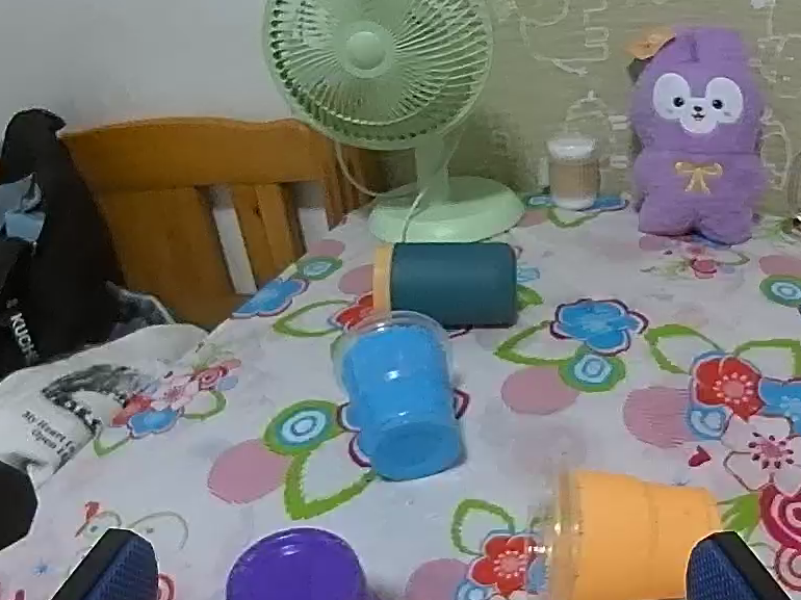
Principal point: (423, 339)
With axes x right, y down, z forward, give the vector in millimeters that goes from the camera to the blue cup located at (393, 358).
[-16, 2, 375]
Measured from the camera, what are the coordinates of the plush toy along x right, y down, z forward? Please use millimeters.
[272, -174, 565]
Tell me the x, y and z of the green fan as seen from the camera, in millimeters, with x right, y down, z forward.
[-38, -290, 502]
